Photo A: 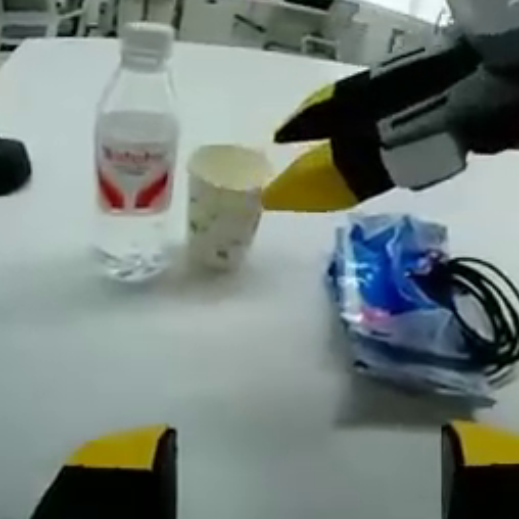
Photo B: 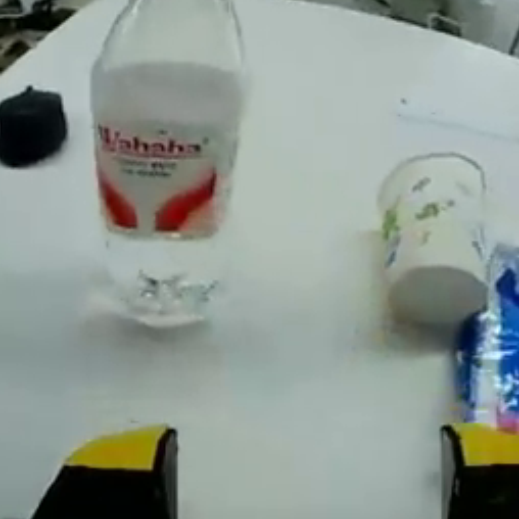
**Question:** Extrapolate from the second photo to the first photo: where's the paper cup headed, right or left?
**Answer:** Left

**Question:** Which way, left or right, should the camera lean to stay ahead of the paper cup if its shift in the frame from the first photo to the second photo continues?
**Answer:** Right

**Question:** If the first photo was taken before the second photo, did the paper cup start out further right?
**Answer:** No

